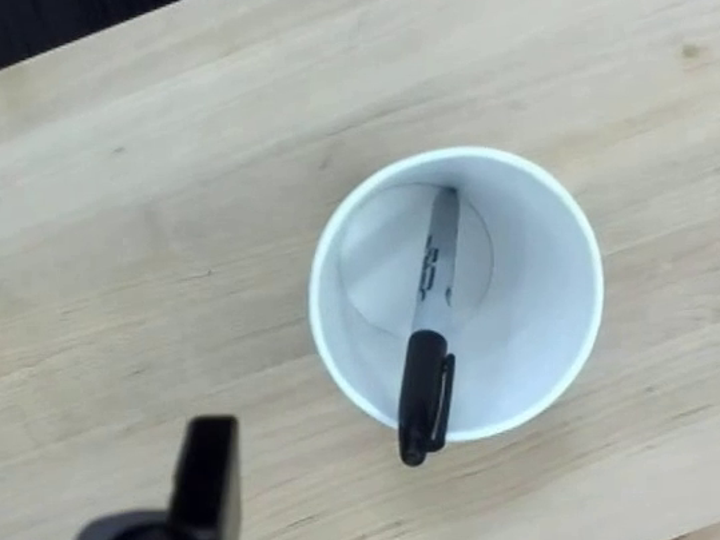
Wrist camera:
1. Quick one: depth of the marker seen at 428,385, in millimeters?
295 millimeters
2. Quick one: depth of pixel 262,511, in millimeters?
407 millimeters
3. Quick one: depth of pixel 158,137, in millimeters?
387 millimeters
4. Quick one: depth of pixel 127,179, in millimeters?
388 millimeters
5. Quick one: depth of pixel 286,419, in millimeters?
404 millimeters
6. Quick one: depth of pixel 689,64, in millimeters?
400 millimeters
